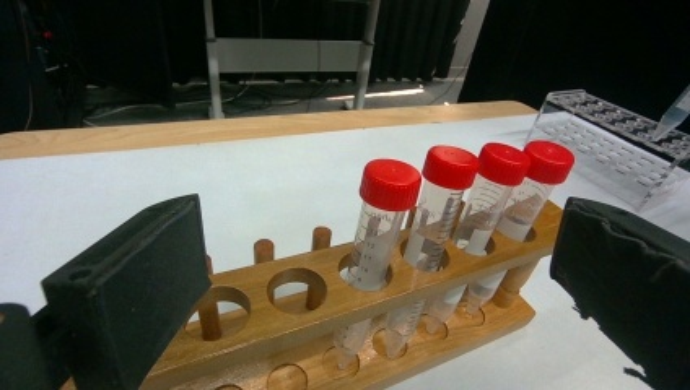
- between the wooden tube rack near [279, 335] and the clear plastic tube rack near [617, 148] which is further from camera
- The clear plastic tube rack is further.
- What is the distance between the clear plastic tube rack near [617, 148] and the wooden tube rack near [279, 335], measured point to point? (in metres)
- roughly 0.476 m
